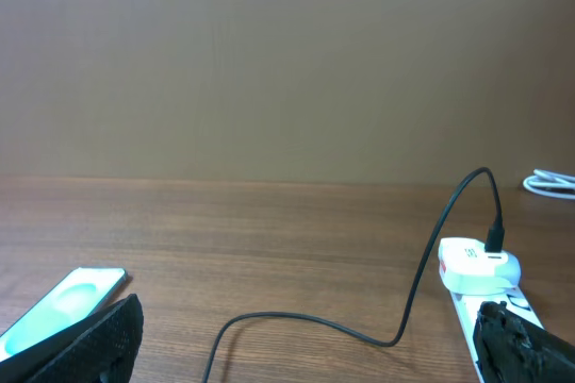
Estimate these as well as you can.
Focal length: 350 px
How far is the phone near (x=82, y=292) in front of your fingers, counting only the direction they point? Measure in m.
0.218 m along the approach axis.

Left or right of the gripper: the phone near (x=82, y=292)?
Going by the photo, left.

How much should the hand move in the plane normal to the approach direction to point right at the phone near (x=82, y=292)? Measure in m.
Go 0.248 m left and 0.183 m down.

